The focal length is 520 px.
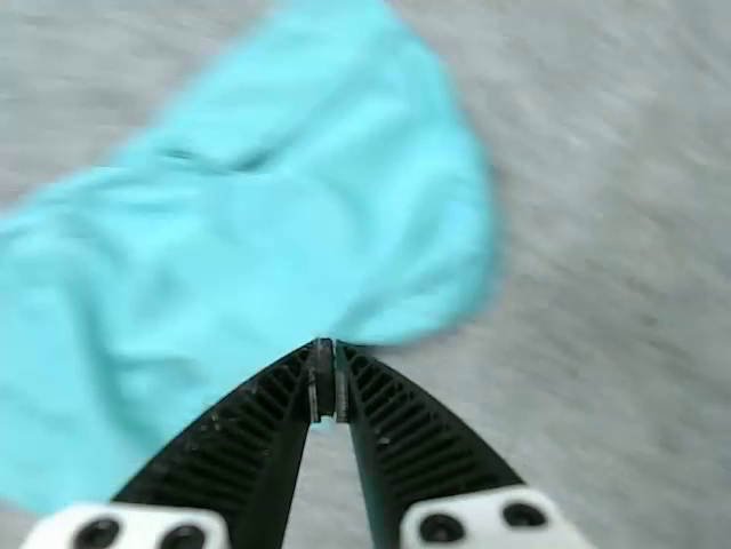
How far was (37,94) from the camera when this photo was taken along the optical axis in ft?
0.895

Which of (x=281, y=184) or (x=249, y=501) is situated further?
(x=281, y=184)

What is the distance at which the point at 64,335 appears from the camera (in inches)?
10.31

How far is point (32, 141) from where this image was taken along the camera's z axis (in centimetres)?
27.3

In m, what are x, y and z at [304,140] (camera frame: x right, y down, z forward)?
(-0.023, -0.062, 0.249)

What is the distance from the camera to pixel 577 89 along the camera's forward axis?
248 millimetres

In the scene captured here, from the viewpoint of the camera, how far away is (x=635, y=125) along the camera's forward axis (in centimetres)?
24.6

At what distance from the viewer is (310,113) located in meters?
0.246

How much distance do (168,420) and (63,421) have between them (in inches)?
2.16

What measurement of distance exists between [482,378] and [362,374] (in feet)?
0.499

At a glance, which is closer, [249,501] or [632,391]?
[249,501]

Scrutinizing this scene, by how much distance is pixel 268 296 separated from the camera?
0.246 metres

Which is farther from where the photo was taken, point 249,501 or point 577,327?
point 577,327

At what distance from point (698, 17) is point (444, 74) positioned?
0.404 feet

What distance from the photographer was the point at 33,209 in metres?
0.268

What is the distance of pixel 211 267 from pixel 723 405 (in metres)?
0.251

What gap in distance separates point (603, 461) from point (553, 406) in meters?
0.034

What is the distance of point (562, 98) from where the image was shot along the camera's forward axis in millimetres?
249

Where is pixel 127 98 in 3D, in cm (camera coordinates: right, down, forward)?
(-11.5, -8.8, 26.8)

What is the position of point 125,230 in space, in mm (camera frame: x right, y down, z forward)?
(-113, -19, 259)

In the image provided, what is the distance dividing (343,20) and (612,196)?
0.153 meters
